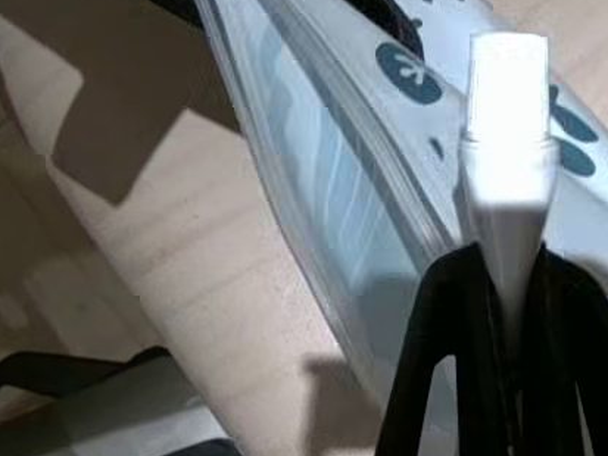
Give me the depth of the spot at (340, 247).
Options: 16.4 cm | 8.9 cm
16.4 cm
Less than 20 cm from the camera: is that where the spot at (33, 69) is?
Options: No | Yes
No
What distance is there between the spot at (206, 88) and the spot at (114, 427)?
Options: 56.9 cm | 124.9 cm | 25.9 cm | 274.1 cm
56.9 cm
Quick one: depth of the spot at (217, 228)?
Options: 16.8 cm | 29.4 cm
29.4 cm
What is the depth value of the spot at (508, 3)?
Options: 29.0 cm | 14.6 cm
29.0 cm
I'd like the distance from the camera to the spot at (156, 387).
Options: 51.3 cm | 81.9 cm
81.9 cm
